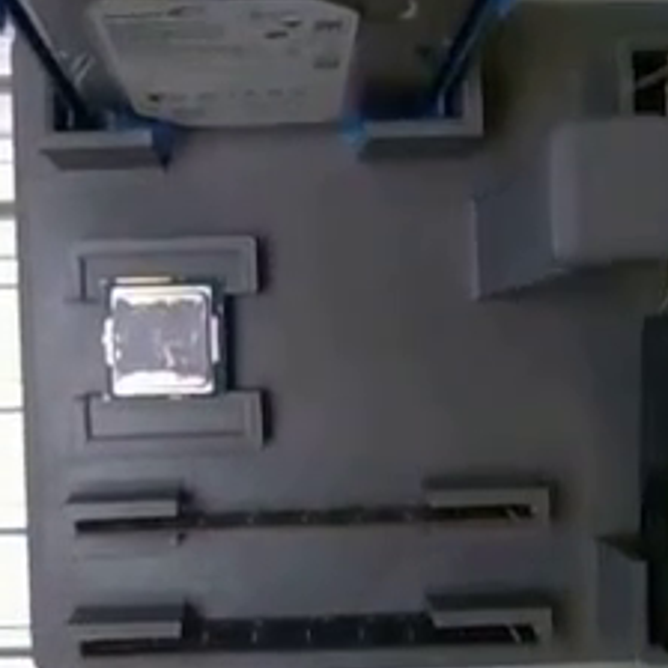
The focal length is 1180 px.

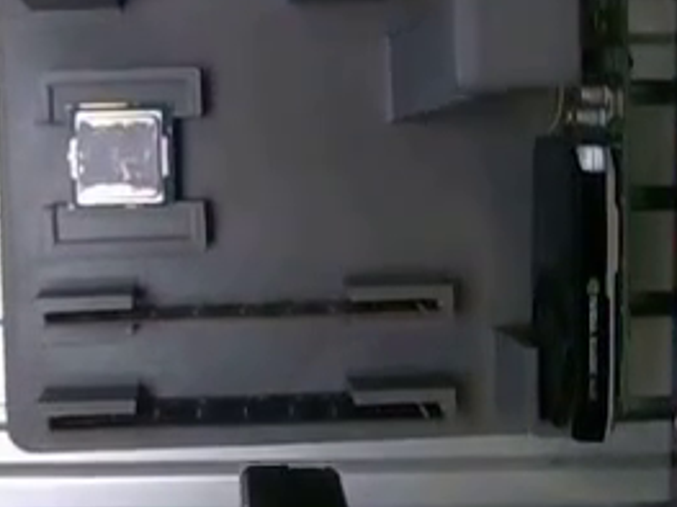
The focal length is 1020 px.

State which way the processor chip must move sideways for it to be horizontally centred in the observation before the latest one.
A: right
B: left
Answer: A
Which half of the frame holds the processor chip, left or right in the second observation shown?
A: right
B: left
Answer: B
